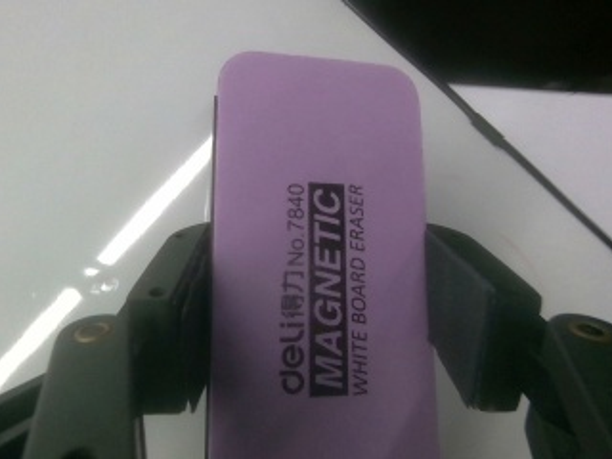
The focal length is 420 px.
**Question:** How far is the spot at (x=484, y=178) away from the spot at (x=232, y=253), in millimetres? Return JSON.
**Answer:** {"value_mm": 93}

**Question:** How far is the spot at (x=597, y=249) away from the spot at (x=364, y=153), in millimetres? Return JSON.
**Answer:** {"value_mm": 102}

**Question:** How far is the spot at (x=306, y=224) away from the spot at (x=438, y=280), in millimetres? Return JSON.
**Answer:** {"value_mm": 30}

**Question:** Distance of the spot at (x=232, y=253) from the lens, in millimetres? Return JSON.
**Answer:** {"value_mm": 87}

**Question:** Depth reading at the spot at (x=597, y=249), in millimetres? Return JSON.
**Answer:** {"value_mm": 146}

**Question:** Can you see whether the spot at (x=251, y=186) or the spot at (x=484, y=178) is farther from the camera? Return JSON.
**Answer:** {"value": "spot at (x=484, y=178)"}

